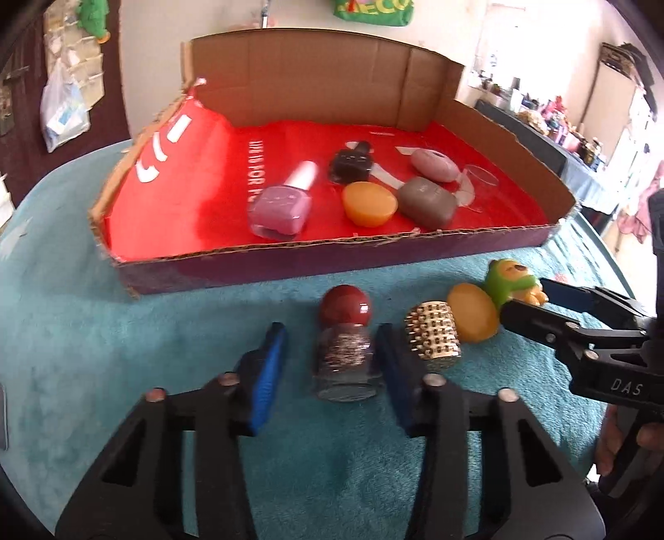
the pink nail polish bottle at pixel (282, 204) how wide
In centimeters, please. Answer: 3.4 cm
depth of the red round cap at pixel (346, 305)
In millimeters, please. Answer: 114 mm
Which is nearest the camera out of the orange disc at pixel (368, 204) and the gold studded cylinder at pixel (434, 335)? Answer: the gold studded cylinder
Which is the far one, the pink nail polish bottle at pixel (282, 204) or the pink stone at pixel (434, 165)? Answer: the pink stone
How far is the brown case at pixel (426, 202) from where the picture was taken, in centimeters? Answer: 17.8 cm
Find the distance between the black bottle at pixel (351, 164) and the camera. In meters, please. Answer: 0.192 m
